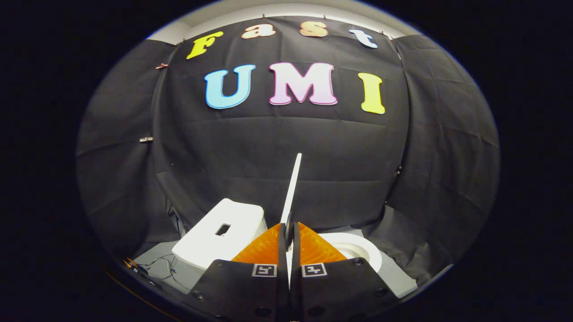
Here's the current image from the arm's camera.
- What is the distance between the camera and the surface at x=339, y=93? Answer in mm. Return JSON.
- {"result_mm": 675}
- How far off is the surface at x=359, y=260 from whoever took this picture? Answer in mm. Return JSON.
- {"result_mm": 63}
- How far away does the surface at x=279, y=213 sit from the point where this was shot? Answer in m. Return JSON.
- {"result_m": 0.924}
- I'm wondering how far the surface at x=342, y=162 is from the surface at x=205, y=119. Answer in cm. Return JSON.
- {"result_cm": 87.9}
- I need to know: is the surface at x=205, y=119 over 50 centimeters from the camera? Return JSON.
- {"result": true}
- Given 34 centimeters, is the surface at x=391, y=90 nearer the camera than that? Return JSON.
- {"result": false}
